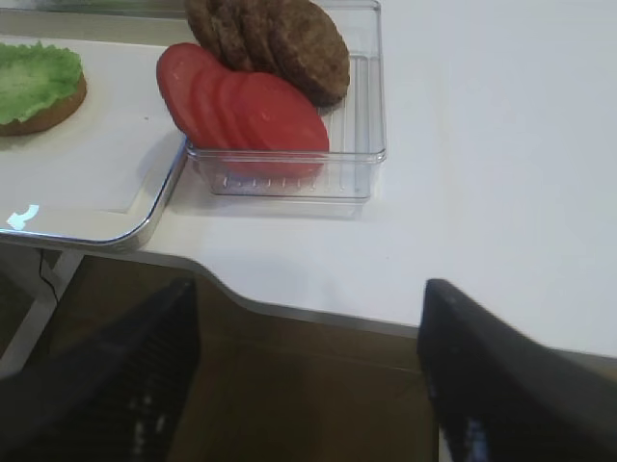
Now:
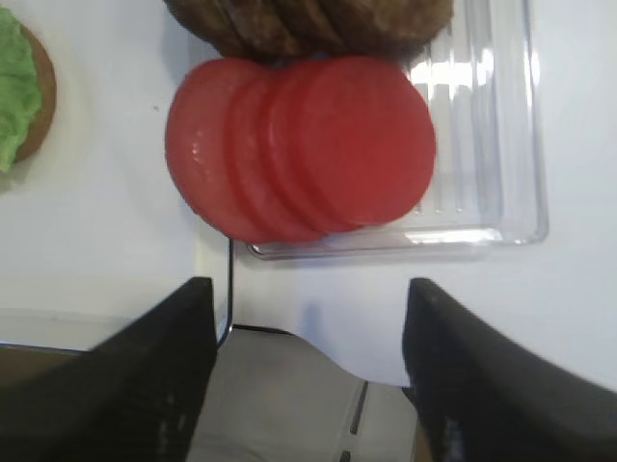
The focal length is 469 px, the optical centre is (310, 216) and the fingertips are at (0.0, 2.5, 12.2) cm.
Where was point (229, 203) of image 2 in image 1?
[187, 104]
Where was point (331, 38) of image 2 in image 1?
[271, 62]
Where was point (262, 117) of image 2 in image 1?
[220, 80]
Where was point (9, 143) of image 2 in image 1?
[35, 106]
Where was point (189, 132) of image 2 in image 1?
[174, 61]
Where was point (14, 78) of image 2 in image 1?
[61, 83]
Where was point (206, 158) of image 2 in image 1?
[181, 76]
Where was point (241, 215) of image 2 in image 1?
[191, 114]
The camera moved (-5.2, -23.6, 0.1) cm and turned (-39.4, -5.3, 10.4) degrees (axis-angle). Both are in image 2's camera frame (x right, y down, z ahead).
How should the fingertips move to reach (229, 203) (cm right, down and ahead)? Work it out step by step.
Same point in image 1: (187, 104)
Lens distortion: small
Without the rotation = (187, 104) rotated by (39.4, 5.3, -10.4) degrees = (111, -342)
Shift in y = -342 − 203 = -545 px
Pixels from centre = -342 − 216 = -558 px
Depth = (focal length × move down − pixels from centre × move ahead) ÷ shift = (469 × (-23.6) − (-558) × 0.1) ÷ (-545) = (-11068.4 − (-55.8)) ÷ (-545) = -11012.6 ÷ (-545) = 20.2 cm
Right of the camera = (x − centre x) × depth ÷ focal length = (229 − 310) × 20.2 ÷ 469 = -3.5 cm
Down from the camera = (y − centre y) × depth ÷ focal length = (203 − 216) × 20.2 ÷ 469 = -0.6 cm
From the fingertips = (right, down, depth) − fingertips = (-3.5, -0.6, 20.2) − (0.0, 2.5, 12.2) = (-3.5, -3.1, 8.0) cm
Would closing now pinch that exact spot? no
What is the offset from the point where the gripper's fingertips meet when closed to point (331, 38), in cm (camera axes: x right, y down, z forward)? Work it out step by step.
Same point in image 1: (271, 62)
Lens distortion: small
Without the rotation = (271, 62) rotated by (39.4, 5.3, -10.4) degrees = (212, -496)
Shift in y = -496 − 38 = -534 px
Pixels from centre = -496 − 216 = -712 px
Depth = (focal length × move down − pixels from centre × move ahead) ÷ shift = (469 × (-23.6) − (-712) × 0.1) ÷ (-534) = (-11068.4 − (-71.2)) ÷ (-534) = -10997.2 ÷ (-534) = 20.6 cm
Right of the camera = (x − centre x) × depth ÷ focal length = (331 − 310) × 20.6 ÷ 469 = 0.9 cm
Down from the camera = (y − centre y) × depth ÷ focal length = (38 − 216) × 20.6 ÷ 469 = -7.8 cm
From the fingertips = (right, down, depth) − fingertips = (0.9, -7.8, 20.6) − (0.0, 2.5, 12.2) = (0.9, -10.3, 8.4) cm
Would closing now pinch that exact spot? no
